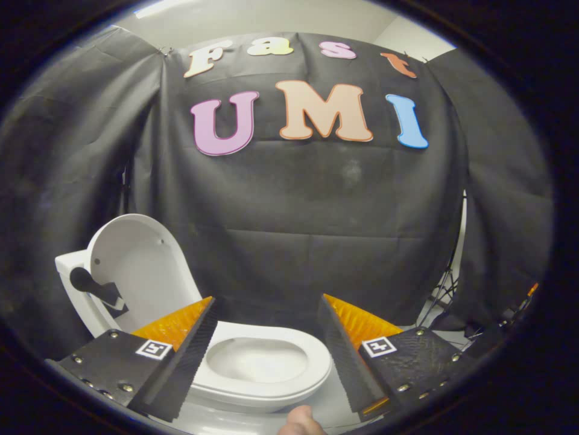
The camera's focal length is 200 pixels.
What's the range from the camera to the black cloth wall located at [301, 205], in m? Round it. I'd estimate 0.68 m.
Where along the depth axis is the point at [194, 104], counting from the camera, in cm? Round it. Estimated at 69 cm.
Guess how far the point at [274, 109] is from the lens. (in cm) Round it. Estimated at 66 cm.
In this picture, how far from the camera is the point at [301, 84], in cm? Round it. It's roughly 63 cm from the lens.
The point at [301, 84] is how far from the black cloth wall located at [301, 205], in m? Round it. roughly 0.57 m
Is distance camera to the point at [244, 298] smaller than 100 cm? yes
